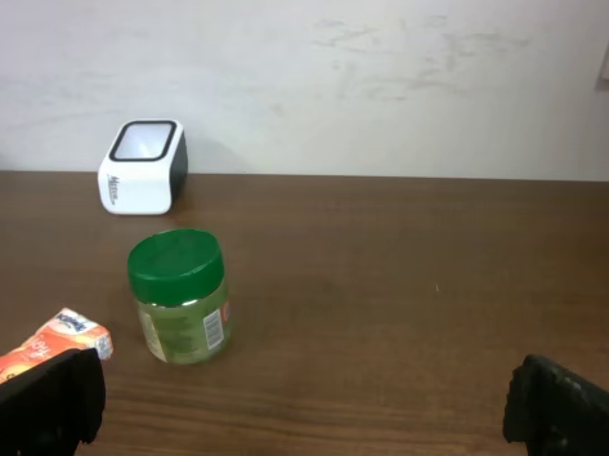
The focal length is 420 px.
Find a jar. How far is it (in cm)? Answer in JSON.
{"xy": [175, 260], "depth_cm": 29.0}
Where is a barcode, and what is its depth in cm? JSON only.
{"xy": [213, 321], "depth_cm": 30.4}
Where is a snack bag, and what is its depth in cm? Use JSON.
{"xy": [68, 332], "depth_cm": 30.5}
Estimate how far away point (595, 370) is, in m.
0.306
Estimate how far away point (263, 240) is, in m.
0.473
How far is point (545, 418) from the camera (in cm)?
8.0
